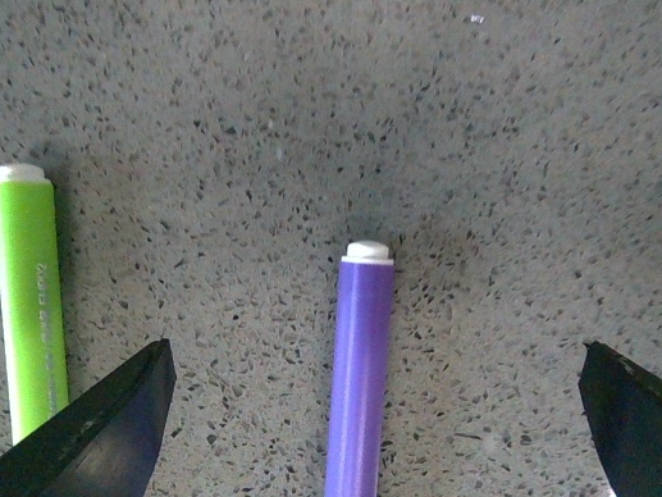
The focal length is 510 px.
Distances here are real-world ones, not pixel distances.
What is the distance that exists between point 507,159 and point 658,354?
0.072 meters

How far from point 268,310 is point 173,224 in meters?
0.038

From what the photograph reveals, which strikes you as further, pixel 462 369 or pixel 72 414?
pixel 462 369

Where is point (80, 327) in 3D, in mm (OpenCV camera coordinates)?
(-76, 24, 153)

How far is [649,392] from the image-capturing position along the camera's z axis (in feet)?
0.270

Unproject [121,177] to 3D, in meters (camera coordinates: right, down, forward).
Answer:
(-0.063, -0.021, 0.153)

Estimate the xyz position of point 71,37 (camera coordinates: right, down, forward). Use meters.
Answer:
(-0.079, -0.064, 0.153)

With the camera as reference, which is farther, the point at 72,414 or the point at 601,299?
the point at 601,299

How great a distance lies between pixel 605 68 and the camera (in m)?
0.149

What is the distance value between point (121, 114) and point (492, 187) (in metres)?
0.112

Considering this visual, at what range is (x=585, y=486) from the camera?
14.8 centimetres

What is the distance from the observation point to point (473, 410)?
0.150 m

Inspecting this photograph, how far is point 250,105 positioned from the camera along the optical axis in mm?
152

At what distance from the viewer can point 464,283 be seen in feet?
0.492

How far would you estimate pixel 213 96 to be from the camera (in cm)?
15.2

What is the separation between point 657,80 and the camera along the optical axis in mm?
148

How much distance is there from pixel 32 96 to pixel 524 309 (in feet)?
0.527

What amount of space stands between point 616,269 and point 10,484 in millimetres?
152

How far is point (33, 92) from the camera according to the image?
0.505 ft
